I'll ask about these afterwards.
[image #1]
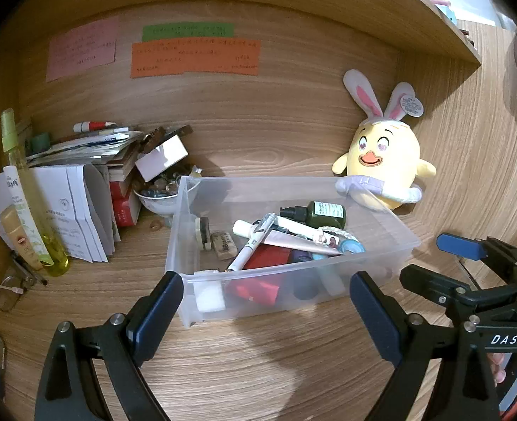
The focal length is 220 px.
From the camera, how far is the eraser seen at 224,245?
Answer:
25.9 cm
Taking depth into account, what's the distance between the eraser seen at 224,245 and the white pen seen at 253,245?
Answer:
4.8 cm
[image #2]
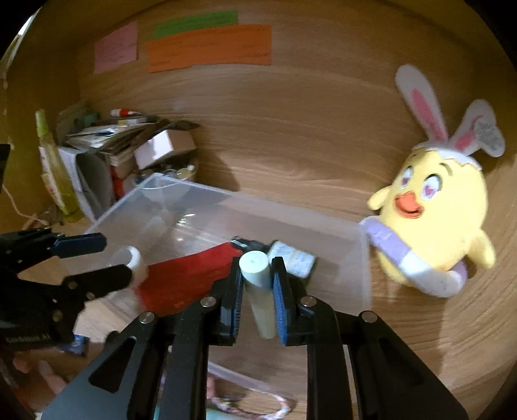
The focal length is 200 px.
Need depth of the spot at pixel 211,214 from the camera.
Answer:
23.9 cm
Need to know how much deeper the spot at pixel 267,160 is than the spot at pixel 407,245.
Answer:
15.1 cm
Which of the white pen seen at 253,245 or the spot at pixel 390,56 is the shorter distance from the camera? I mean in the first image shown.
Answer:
the white pen seen at 253,245
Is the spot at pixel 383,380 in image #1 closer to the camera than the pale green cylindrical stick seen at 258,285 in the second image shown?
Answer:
nope
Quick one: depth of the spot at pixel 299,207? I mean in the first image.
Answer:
30.6 cm
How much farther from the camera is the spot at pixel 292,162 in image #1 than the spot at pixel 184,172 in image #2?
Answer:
14.4 cm
